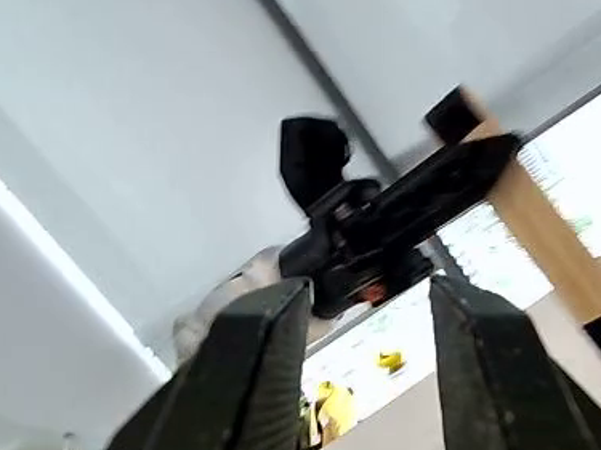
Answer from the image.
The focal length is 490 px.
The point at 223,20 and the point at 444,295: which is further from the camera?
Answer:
I think the point at 223,20.
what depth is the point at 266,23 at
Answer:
Close to 158 centimeters.
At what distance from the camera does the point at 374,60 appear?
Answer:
The camera is 158 centimeters from the point at 374,60.
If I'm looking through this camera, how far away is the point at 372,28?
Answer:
Around 158 centimeters.
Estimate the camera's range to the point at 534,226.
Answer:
Depth: 20 centimeters.
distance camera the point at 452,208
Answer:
About 20 centimeters.
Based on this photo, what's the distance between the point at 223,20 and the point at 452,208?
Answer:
I'd say 153 centimeters.
